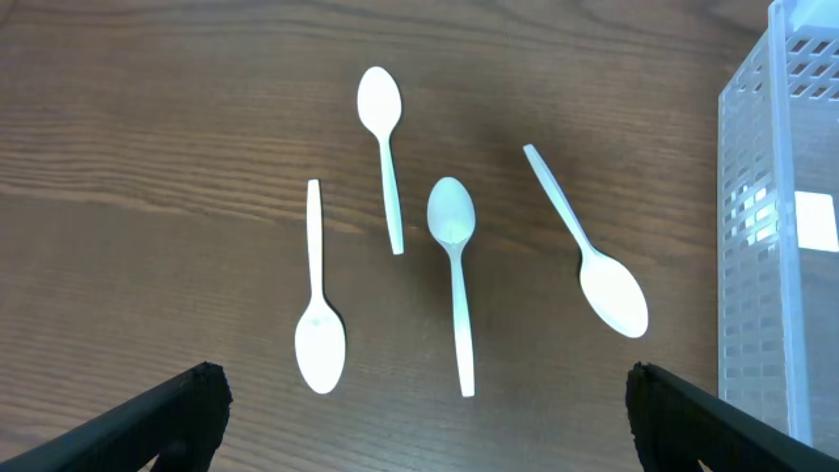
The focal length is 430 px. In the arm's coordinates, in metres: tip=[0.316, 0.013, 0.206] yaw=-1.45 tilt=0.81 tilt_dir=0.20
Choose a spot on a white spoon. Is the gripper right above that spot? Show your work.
White spoon: at (319, 334)
Going straight down, the gripper lands at: (444, 391)
Offset right in the picture ≈ -0.093 m
Offset up in the picture ≈ 0.039 m
Picture right, in the arm's axes = (cos(yaw), sin(yaw)) = (cos(-1.45), sin(-1.45)) = (0.121, -0.993)
Picture up, in the arm's axes = (-sin(yaw), cos(yaw)) = (0.993, 0.121)
Move = offset right · picture right + offset up · picture up = -0.093 · (0.121, -0.993) + 0.039 · (0.993, 0.121) = (0.027, 0.097) m
Goal = tip + move = (0.316, 0.013) + (0.027, 0.097) = (0.343, 0.110) m
Distance to move = √(0.027² + 0.097²) = 0.101 m
Lined up (within 0.02 m)? 0.101 ≥ 0.02, so no
